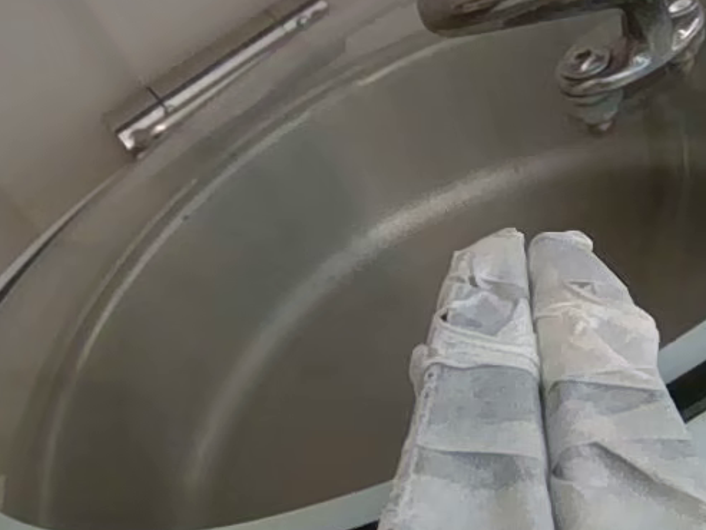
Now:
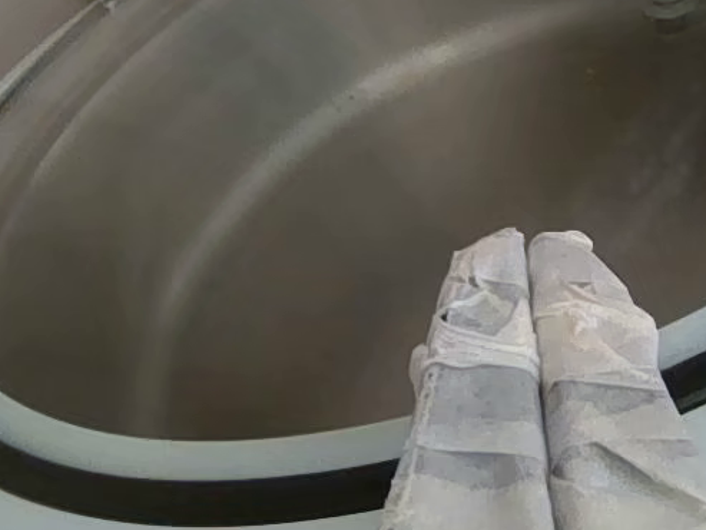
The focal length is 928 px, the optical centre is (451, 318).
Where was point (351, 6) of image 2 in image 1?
[371, 166]
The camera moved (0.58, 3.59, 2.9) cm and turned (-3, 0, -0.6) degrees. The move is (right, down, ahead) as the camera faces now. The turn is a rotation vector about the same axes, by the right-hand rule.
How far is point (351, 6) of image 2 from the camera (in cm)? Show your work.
Match in image 1: (371, 166)
Lens distortion: small
Without the rotation = (371, 166) rotated by (3, 0, 0.6) degrees = (372, 115)
Disparity in y = 115 - 6 = 109 px
Pixels from centre = 115 - 318 = -203 px
Depth = (focal length * move down - pixels from centre * move ahead) / disparity = (928 * 3.59 - (-203) * 2.9) / 109 = (3331.52 - (-588.7)) / 109 = 3920.22 / 109 = 36.0 cm
